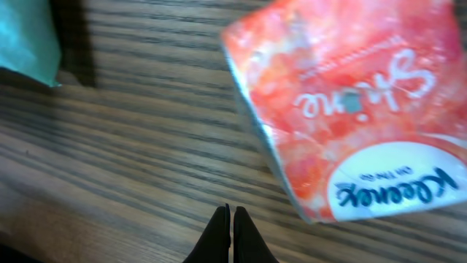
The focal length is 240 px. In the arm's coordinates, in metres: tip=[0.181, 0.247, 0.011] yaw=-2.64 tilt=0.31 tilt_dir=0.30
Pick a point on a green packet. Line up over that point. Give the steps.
Green packet: pixel (30, 47)
Spot straight below the gripper: (246, 184)
Gap right in the image ≈ -0.094 m
Gap up in the image ≈ 0.064 m
Image right, in the arm's axes = (cos(yaw), sin(yaw)) = (cos(-2.64), sin(-2.64)) = (-0.877, -0.481)
Image up, in the arm's axes = (-sin(yaw), cos(yaw)) = (0.481, -0.877)
Move = gap right * image right + gap up * image up = -0.094 * (-0.877, -0.481) + 0.064 * (0.481, -0.877) = (0.113, -0.011) m
New position = tip + move = (0.181, 0.247) + (0.113, -0.011) = (0.294, 0.236) m
Distance to move = sqrt(0.113^2 + (-0.011)^2) = 0.114 m
Lined up already (within 0.02 m)? 0.114 >= 0.02, so no
